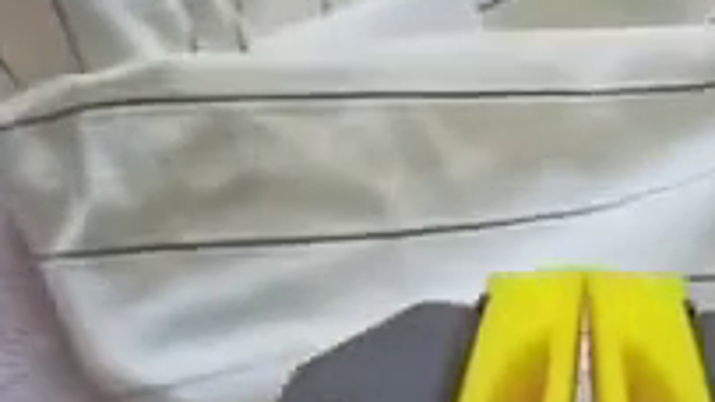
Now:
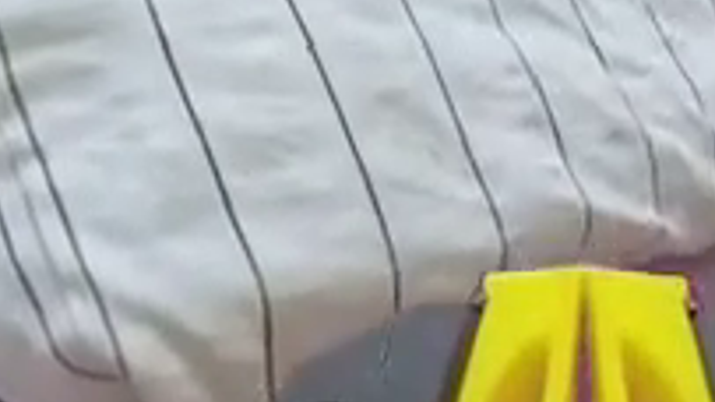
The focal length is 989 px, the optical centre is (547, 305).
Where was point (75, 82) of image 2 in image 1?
out of view
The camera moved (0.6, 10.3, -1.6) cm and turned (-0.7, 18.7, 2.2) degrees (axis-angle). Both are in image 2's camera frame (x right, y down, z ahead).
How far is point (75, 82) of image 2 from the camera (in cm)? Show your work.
Same point in image 1: out of view, so can't triangulate
Depth by eye ~ 17.7 cm
